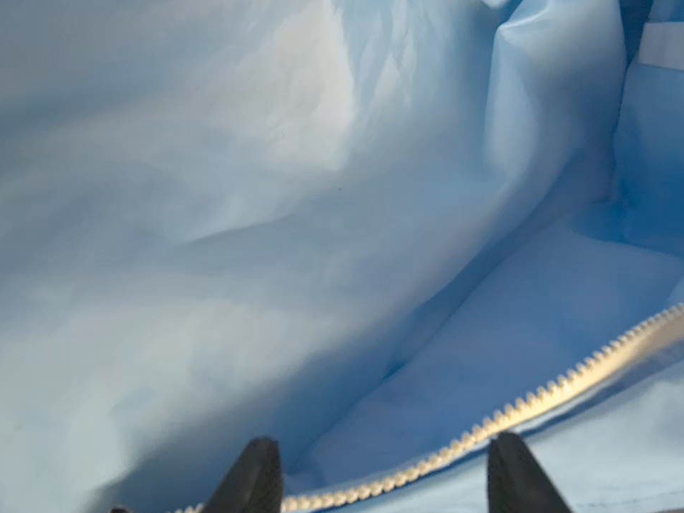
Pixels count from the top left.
Operator: How far into the scene is the zipper located at [608, 356], counting from the camera in cm? Tell me briefly.
Robot: Estimated at 14.4cm.
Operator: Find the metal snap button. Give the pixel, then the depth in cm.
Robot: I can't see the metal snap button here.
Operator: Could you estimate how much farther point [554, 31] is from the camera than point [356, 12] in cm? Tell me briefly.
Robot: Roughly 2.6cm farther from the camera.
